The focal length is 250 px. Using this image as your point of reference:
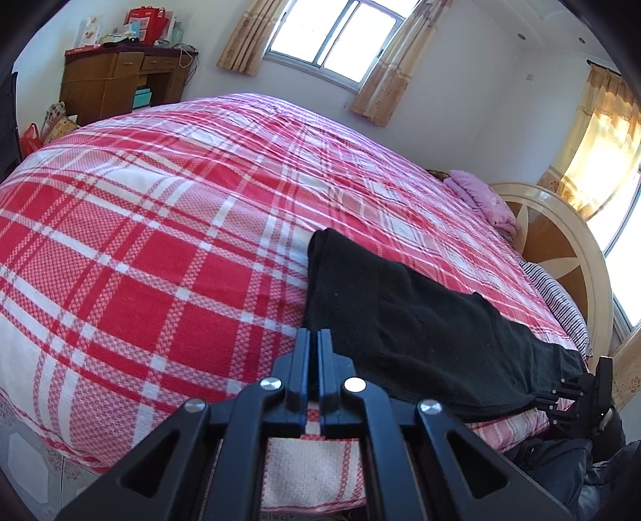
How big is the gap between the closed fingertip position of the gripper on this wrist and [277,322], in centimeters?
2.3

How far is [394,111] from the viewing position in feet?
6.038

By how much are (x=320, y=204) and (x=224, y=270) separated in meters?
0.174

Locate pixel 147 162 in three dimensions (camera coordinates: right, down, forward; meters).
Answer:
(-0.148, -0.099, 0.166)

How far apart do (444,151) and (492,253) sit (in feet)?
6.477

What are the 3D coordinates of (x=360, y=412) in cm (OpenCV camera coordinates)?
(1.5, 4.4, 6.8)

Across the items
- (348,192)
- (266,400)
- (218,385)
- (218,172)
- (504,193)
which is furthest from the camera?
(504,193)

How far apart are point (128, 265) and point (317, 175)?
1.034 ft

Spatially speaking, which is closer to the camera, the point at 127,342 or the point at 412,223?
the point at 127,342

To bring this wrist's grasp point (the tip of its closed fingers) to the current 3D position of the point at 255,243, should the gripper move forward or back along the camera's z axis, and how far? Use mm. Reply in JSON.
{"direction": "forward", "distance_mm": 40}

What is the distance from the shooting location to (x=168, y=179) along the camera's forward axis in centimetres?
15.9

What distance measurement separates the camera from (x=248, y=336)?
4.86 inches

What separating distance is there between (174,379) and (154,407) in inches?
0.68

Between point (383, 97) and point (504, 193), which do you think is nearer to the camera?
point (504, 193)

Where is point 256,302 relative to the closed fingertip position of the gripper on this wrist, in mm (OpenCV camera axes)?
(-33, -18, 9)

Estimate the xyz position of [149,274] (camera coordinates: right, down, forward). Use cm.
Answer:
(-8.8, 0.0, 11.1)

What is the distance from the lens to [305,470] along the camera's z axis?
0.299ft

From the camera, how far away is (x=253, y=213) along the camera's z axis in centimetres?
18.7

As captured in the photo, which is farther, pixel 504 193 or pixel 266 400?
pixel 504 193

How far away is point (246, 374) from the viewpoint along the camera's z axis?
10.9 centimetres

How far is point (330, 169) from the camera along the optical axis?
0.432m

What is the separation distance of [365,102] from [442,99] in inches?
32.77

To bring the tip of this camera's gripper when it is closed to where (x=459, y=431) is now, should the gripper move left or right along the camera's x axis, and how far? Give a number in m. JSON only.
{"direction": "right", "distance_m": 0.043}

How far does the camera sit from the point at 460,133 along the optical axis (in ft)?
6.271

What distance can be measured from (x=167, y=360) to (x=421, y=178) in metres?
1.188

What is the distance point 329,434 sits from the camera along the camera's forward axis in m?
0.063

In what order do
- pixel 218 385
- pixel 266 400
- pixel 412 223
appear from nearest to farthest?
pixel 266 400
pixel 218 385
pixel 412 223
